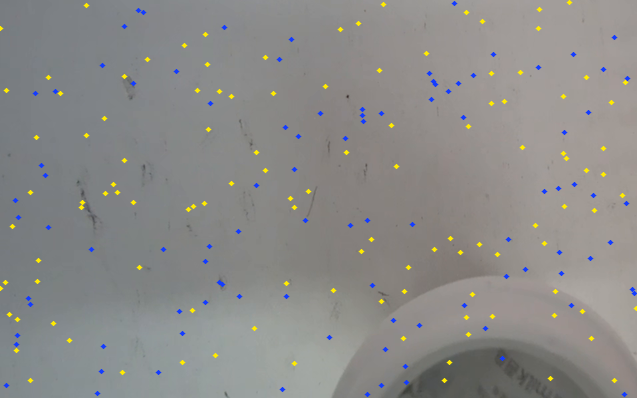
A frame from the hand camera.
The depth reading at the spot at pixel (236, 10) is 193mm.
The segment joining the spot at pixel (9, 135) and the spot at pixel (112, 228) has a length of 52mm.
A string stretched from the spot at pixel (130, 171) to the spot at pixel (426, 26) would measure 124mm.
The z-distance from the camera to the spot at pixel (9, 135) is 211mm.
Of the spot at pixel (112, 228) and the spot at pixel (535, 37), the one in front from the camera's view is the spot at pixel (535, 37).
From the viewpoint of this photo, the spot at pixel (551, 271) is 152mm away.
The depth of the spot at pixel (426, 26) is 172mm.
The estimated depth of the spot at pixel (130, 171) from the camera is 198mm.
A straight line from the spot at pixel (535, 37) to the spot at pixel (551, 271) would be 87mm long.
